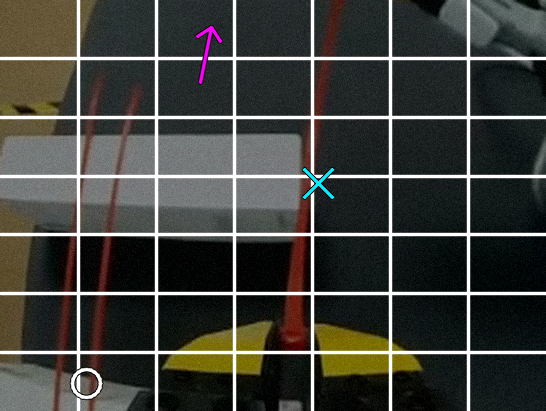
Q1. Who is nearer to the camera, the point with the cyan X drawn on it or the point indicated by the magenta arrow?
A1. point with the cyan X drawn on it

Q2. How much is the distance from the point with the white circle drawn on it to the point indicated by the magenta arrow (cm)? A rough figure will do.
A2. 44

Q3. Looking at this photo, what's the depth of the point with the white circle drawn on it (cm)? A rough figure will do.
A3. 34

